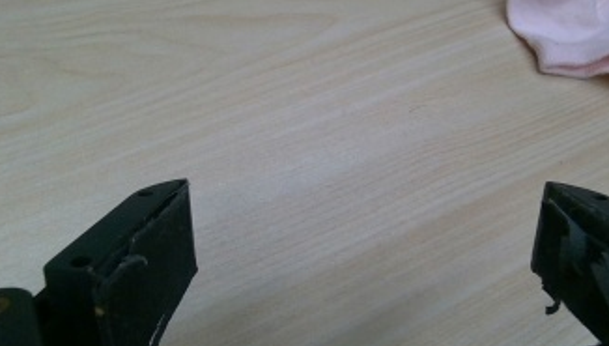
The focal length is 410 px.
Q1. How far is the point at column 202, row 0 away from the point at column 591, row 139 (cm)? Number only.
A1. 18

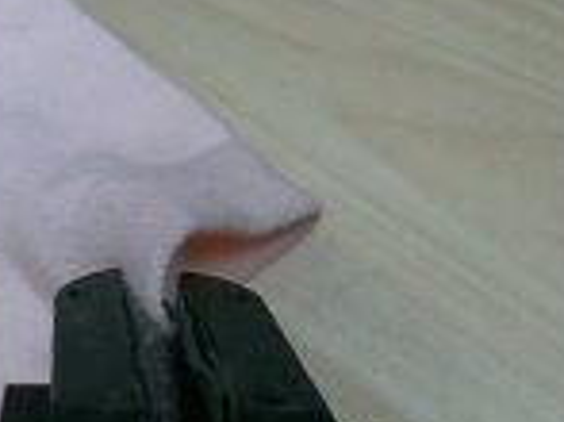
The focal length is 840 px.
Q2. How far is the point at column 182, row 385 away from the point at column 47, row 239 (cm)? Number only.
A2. 3

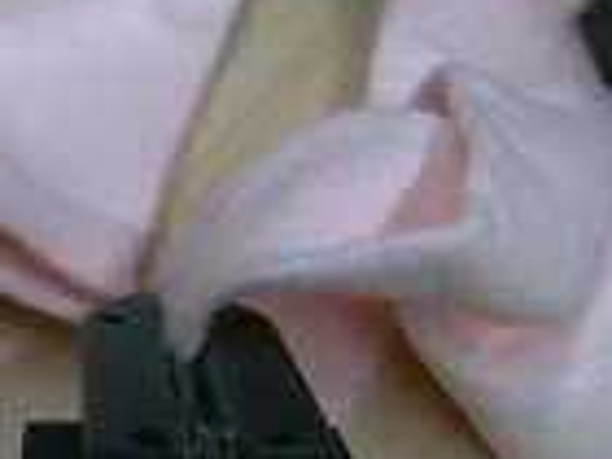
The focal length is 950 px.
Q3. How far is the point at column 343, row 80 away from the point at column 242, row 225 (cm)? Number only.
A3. 7

